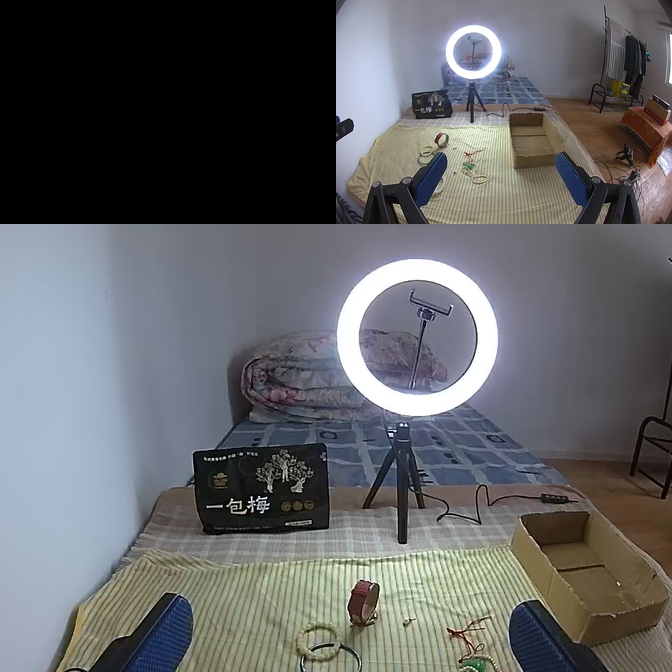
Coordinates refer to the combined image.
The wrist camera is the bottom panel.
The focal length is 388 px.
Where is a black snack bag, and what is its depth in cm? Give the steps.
Position in the image: (262, 488)
Edges: (193, 493), (328, 486)
Size in pixels = √((328 − 193)² + (493 − 486)²) = 135 px
True size ≈ 23.7 cm
Distance = focal length × true size / size in pixels = 388 × 23.7 / 135 = 68.1 cm
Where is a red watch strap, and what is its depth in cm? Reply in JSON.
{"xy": [363, 602], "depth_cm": 45.4}
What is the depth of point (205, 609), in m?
0.48
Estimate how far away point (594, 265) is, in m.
1.53
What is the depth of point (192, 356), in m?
0.93
